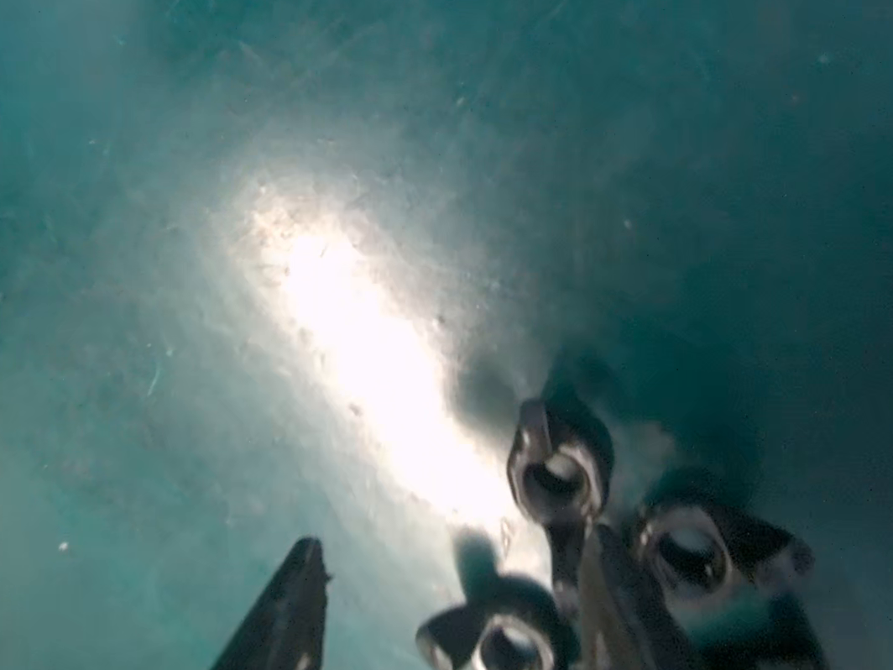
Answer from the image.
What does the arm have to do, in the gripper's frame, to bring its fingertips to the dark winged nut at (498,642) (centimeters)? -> right: 1.1 cm, down: 3.7 cm and forward: 1.6 cm
